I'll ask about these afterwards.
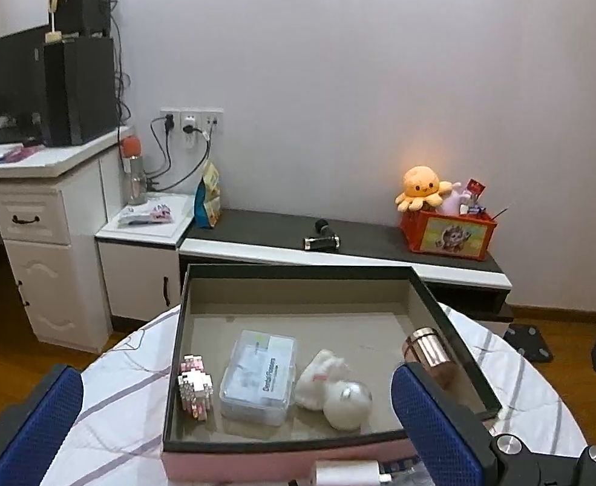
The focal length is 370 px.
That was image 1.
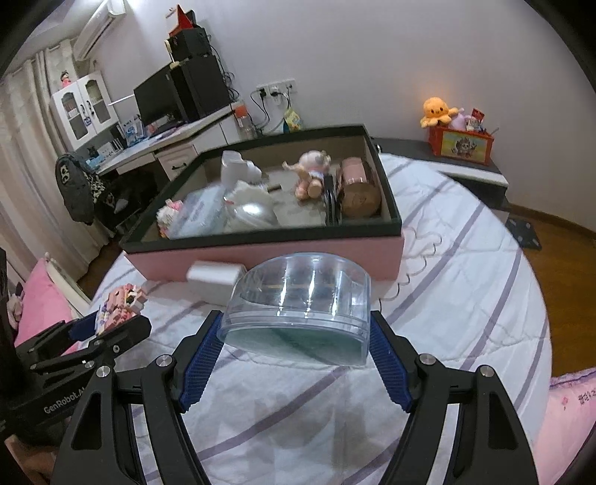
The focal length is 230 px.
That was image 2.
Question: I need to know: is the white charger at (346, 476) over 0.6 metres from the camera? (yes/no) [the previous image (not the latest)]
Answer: no

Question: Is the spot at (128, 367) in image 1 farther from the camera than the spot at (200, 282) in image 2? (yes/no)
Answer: yes

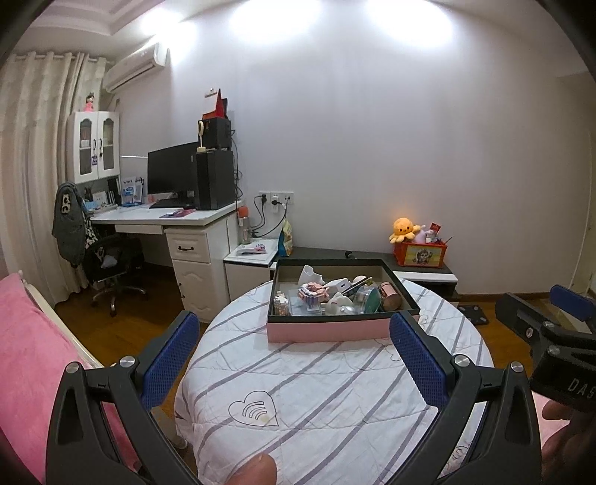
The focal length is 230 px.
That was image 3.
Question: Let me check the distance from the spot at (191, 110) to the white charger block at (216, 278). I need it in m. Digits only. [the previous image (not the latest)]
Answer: 1.240

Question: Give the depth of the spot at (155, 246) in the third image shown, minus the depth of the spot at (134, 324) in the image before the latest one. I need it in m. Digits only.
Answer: 1.814

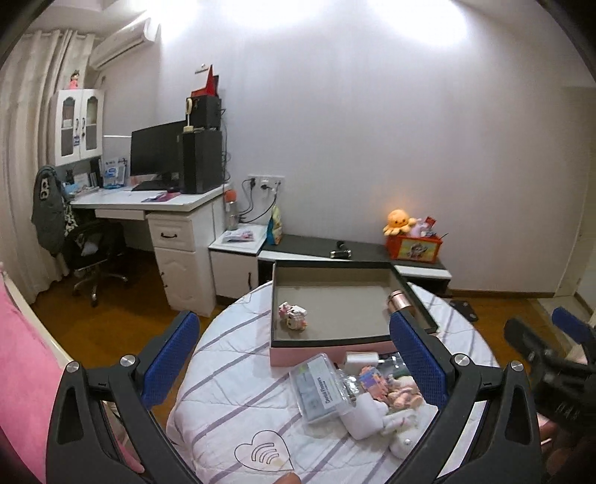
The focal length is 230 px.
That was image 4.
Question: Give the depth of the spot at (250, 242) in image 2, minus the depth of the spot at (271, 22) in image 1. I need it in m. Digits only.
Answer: -0.992

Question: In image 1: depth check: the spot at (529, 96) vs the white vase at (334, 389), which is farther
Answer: spot at (529, 96)

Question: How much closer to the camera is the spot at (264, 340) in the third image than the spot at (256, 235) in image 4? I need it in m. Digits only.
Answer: 1.031

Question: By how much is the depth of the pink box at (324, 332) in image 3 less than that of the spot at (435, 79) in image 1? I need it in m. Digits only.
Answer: 0.868

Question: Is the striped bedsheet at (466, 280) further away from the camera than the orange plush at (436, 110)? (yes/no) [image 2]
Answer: no

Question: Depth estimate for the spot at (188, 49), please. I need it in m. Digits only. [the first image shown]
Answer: 1.199

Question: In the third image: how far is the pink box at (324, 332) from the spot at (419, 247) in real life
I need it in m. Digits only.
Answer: 1.174

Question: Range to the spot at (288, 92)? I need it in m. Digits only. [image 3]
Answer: 1.313

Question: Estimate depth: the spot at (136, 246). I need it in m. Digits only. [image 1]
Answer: 1.132

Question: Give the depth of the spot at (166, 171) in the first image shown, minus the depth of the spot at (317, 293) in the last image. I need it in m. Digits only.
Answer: 0.912

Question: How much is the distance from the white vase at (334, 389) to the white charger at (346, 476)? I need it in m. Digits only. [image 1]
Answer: 0.077

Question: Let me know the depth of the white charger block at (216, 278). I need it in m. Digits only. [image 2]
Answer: 0.172

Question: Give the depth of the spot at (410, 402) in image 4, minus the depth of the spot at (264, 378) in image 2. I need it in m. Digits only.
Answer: 0.065

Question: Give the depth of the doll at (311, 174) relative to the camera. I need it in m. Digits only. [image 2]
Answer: 0.252

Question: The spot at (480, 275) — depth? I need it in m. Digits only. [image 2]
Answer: 0.151

